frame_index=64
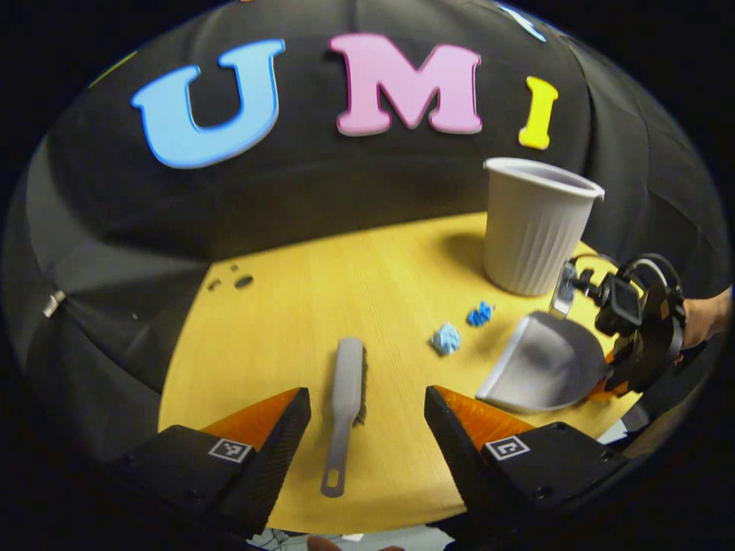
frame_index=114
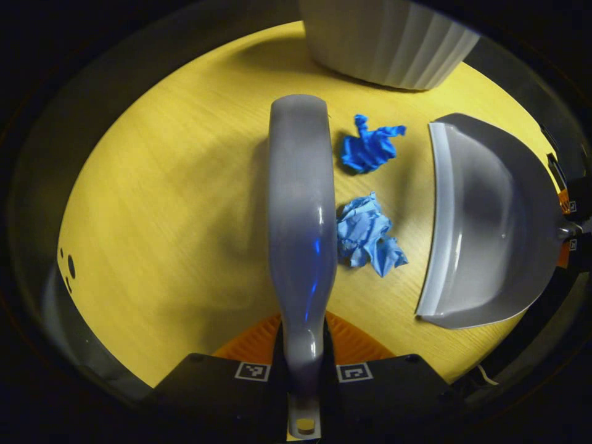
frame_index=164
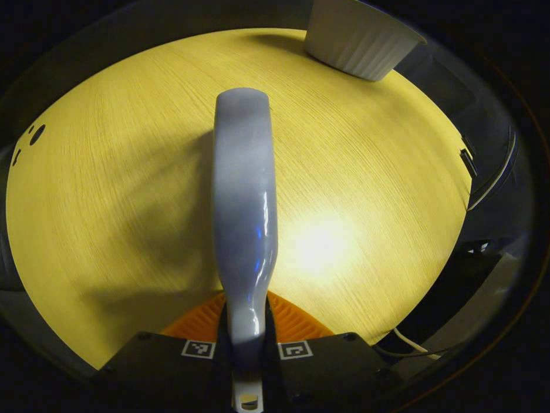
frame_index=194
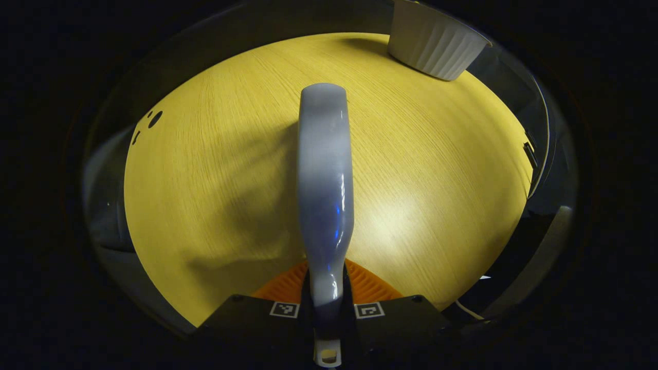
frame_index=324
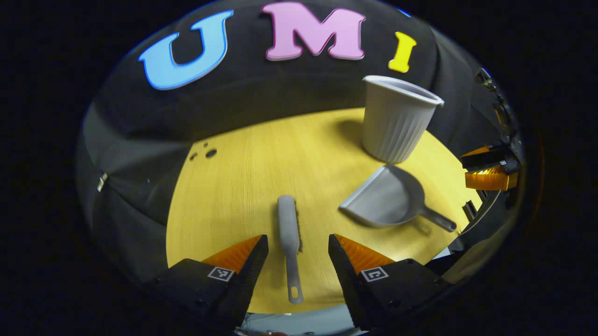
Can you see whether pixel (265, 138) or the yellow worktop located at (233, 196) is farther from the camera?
Pixel (265, 138), by depth.

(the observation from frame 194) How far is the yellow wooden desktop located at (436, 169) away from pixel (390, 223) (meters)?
Straight line: 0.090 m.

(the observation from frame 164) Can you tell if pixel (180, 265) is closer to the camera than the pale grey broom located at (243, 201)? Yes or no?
no

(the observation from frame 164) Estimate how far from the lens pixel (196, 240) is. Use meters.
It's about 0.132 m away.

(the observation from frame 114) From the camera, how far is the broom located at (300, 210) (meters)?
Approximately 0.082 m.

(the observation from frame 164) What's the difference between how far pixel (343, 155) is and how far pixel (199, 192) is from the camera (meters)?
0.039 m more distance.

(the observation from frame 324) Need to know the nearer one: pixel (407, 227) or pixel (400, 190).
Pixel (407, 227) is closer to the camera.

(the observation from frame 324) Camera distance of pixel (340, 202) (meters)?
I'd estimate 0.268 m.

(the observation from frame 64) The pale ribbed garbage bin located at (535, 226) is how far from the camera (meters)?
It's about 0.324 m away.

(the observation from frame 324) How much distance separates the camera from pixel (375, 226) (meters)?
About 0.212 m from the camera.

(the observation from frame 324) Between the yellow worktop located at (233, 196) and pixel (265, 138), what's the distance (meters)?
0.222 m

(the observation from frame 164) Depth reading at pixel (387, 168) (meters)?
0.187 m.

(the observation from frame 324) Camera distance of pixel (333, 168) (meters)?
The depth is 0.331 m.

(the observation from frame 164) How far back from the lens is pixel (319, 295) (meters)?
0.150 m from the camera.

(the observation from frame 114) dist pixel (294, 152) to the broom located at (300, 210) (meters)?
Straight line: 0.031 m.

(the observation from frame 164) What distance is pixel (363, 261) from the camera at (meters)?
Close to 0.163 m.

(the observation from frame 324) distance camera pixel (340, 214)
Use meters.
The camera is 0.249 m from pixel (340, 214).

